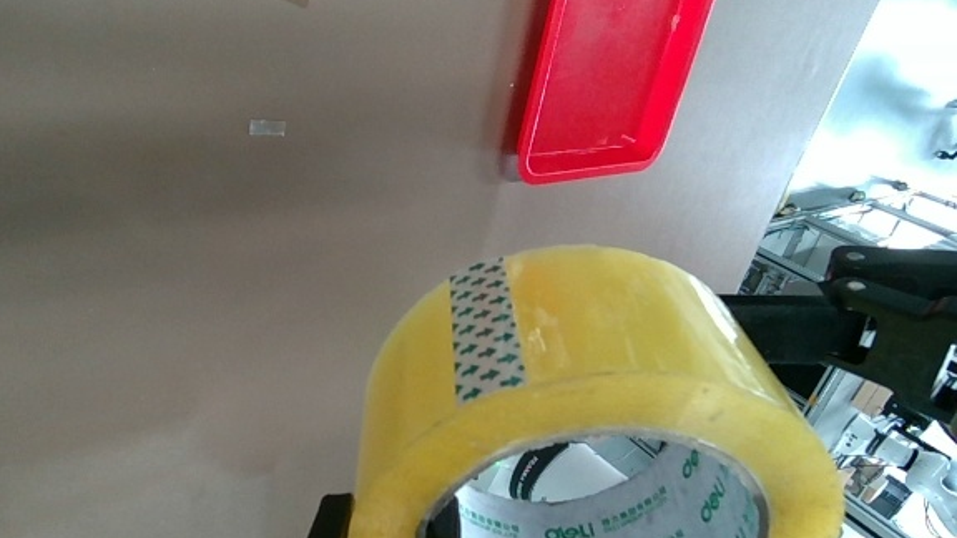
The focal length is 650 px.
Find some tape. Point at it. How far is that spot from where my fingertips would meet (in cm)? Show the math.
Where the fingertips would meet: at (390, 531), depth ≈ 16.4 cm
Tape: at (555, 346), depth ≈ 12.3 cm
Forward = object depth − fingertip depth = 12.3 − 16.4 = -4.1 cm
Right of the fingertips ≈ 3.4 cm
Down from the fingertips ≈ -5.1 cm
Total distance = √(forward² + right² + down²) = √((-4.1)² + 3.4² + (-5.1)²) = 7.4 cm
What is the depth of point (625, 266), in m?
0.14
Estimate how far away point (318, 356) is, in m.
0.71
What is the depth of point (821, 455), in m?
0.13
